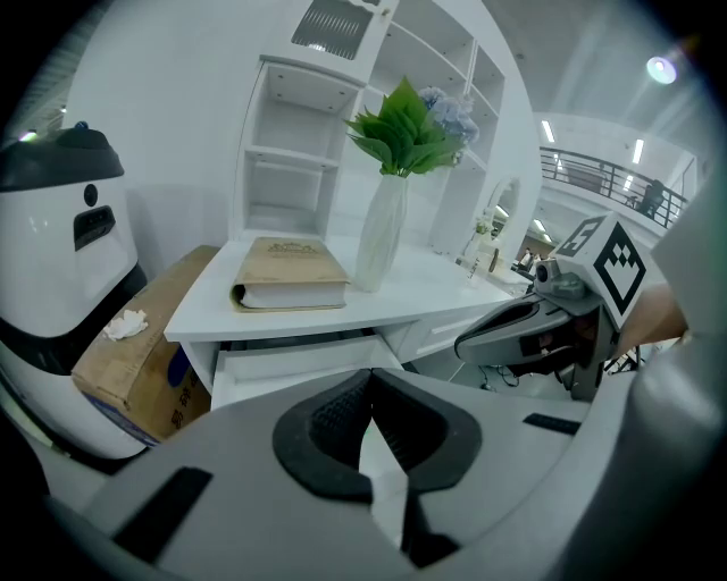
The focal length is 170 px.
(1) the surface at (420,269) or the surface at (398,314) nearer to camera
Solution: the surface at (398,314)
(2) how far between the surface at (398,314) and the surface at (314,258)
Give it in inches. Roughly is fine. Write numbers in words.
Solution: seven inches
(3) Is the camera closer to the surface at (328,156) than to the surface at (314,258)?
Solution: no
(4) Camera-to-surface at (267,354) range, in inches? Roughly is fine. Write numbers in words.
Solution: eleven inches
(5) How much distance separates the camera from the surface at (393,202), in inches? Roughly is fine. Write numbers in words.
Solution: ten inches
